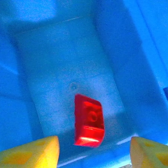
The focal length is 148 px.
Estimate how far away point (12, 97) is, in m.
0.154
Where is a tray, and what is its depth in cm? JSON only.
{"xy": [149, 75], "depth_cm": 13.0}
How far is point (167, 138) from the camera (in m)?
0.131
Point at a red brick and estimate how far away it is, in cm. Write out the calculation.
Location: (89, 121)
Edge pixels: (89, 97), (89, 146)
Size in pixels = 146 - 97 = 49 px
True size ≈ 6.0 cm
Depth = focal length · true size / size in pixels = 148 · 6.0 / 49 = 18.1 cm
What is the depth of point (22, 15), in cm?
19.7
